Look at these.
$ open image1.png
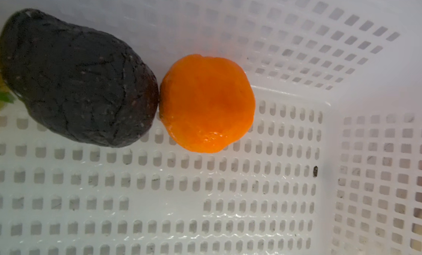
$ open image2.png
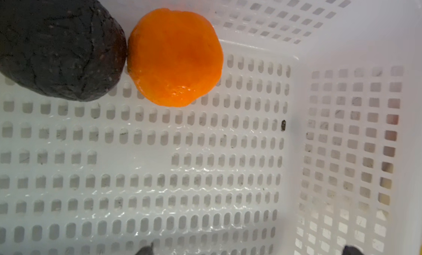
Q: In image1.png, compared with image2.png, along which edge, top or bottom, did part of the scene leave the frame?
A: bottom
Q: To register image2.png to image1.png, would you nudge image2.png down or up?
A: down
